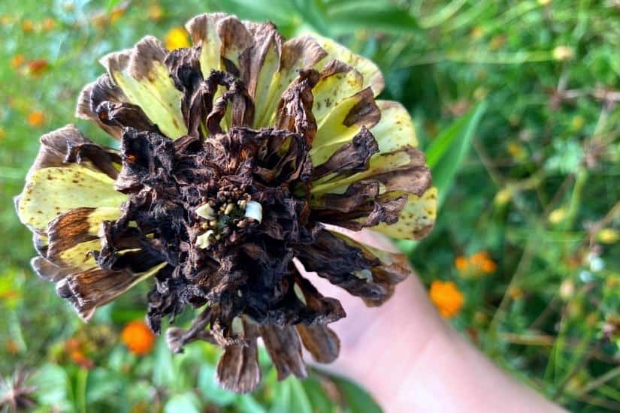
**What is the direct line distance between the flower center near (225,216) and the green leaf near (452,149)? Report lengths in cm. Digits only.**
9.9

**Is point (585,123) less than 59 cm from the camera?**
yes

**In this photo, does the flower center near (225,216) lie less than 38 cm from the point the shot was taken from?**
yes

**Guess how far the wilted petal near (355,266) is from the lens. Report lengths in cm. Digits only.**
16.7

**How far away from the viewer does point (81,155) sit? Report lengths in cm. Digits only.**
16.5

